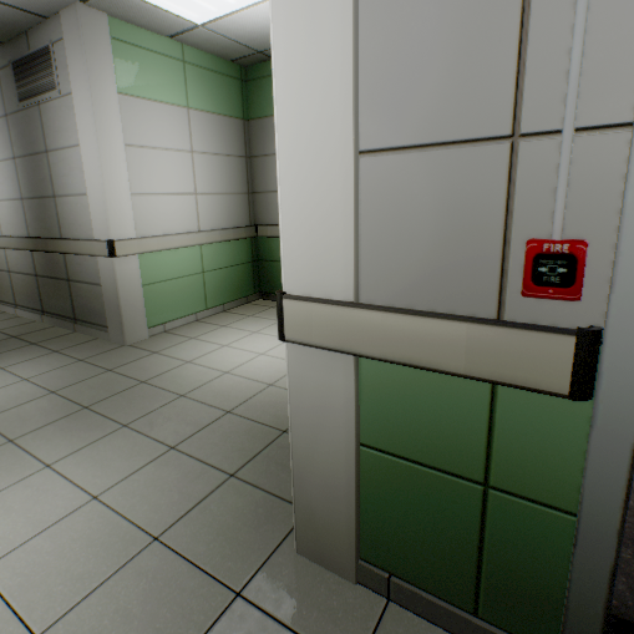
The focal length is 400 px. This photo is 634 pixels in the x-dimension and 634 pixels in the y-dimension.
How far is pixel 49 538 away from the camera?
185 cm

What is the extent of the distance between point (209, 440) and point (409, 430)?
5.34 feet

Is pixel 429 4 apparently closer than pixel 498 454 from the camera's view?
Yes

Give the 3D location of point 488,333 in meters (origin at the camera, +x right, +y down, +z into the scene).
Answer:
(0.46, 0.04, 1.09)

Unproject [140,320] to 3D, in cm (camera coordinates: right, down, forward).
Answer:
(-199, 3, 440)

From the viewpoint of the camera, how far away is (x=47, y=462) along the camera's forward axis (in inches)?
93.8

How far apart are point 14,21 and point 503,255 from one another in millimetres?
5127

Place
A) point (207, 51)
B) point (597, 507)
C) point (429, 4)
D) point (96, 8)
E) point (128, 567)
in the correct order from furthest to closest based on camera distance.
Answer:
point (207, 51), point (96, 8), point (128, 567), point (597, 507), point (429, 4)

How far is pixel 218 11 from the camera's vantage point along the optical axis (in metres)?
3.67

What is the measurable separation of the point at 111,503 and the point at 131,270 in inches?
109

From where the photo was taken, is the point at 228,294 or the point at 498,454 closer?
the point at 498,454

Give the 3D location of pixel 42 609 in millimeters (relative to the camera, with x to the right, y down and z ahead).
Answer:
(-1043, 1105, 1540)

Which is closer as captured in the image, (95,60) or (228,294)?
(95,60)

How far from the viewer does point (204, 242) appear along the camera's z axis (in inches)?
198

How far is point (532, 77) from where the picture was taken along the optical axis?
36.8 inches

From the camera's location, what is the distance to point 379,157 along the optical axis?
1.17 meters

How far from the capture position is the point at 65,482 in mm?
2213

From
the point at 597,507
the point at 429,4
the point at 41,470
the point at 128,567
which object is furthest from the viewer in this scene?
the point at 41,470

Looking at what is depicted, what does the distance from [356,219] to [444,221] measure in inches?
10.4

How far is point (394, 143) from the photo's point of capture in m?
1.14

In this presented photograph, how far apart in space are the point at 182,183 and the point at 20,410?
2.92 meters

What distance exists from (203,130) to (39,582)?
15.3ft

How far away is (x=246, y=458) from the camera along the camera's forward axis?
2.40 metres
